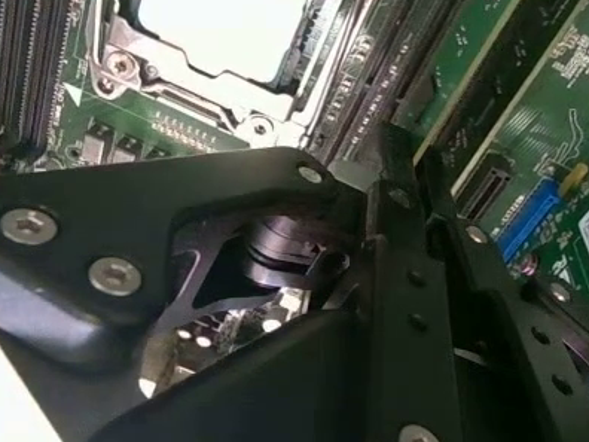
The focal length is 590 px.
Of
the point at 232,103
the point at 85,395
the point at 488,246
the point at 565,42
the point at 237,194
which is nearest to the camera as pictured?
the point at 85,395

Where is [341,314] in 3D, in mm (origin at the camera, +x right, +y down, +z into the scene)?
(7, 14, 91)

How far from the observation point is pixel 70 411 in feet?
0.23

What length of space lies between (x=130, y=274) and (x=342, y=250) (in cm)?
5.1

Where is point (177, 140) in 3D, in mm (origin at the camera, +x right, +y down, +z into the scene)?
(-39, -27, 202)

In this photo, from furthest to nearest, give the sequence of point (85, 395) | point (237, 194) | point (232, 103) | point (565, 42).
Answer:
1. point (232, 103)
2. point (565, 42)
3. point (237, 194)
4. point (85, 395)

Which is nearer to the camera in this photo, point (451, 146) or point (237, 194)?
point (237, 194)

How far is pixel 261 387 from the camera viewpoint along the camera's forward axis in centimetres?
7.4

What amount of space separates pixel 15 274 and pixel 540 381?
70 mm

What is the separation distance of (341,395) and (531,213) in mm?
128

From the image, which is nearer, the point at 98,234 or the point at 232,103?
the point at 98,234

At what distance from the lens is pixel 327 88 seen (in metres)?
0.18

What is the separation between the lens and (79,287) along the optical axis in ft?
0.24

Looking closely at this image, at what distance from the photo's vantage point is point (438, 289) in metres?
0.10

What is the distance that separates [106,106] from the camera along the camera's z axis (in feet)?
0.65

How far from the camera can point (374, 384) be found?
2.82 inches

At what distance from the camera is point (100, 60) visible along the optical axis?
0.19 meters

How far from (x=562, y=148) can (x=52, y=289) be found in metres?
0.15

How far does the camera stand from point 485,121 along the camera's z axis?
15.5cm

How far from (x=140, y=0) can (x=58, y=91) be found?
4.9 centimetres

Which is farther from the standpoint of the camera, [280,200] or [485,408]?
[280,200]

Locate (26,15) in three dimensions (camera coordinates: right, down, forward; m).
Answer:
(-0.081, -0.062, 0.184)

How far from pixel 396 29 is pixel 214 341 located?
0.15 meters
